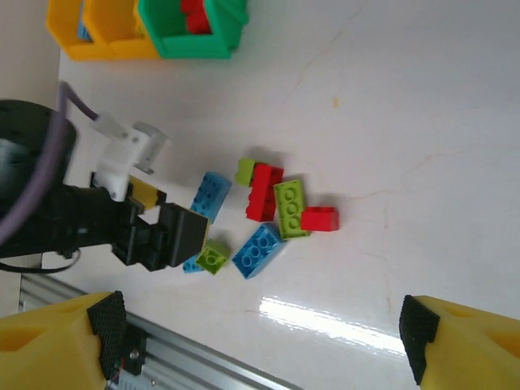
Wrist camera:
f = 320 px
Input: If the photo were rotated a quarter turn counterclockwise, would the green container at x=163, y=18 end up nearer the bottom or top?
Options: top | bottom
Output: bottom
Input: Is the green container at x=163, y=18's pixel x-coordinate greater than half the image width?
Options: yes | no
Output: no
